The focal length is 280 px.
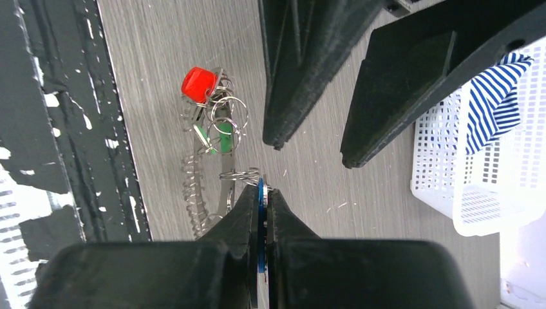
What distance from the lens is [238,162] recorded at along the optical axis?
0.345 metres

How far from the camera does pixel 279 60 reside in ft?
0.384

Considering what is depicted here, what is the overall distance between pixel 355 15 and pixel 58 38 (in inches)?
11.29

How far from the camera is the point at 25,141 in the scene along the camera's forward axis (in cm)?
25.1

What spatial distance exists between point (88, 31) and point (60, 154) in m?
0.122

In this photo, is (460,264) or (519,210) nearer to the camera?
(519,210)

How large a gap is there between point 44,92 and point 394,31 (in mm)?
294

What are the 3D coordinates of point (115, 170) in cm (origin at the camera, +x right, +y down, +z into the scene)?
(-16.0, 1.3, 28.7)

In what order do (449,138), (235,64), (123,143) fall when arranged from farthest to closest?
1. (449,138)
2. (235,64)
3. (123,143)

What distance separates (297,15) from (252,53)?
0.250 metres

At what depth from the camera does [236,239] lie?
0.258 feet

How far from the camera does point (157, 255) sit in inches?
1.31

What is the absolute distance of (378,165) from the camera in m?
0.447

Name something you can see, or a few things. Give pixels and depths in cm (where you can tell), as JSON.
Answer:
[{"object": "blue key", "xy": [261, 194], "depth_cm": 12.6}, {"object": "green tag", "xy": [221, 138]}, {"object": "keyring", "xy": [194, 187]}, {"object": "red-headed key", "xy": [199, 83]}]

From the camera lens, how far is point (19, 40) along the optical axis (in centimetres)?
24.3

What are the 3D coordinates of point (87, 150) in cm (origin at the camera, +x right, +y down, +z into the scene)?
(-18.1, -0.8, 27.4)

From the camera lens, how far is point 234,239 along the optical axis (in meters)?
0.078

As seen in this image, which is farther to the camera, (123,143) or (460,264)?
(460,264)
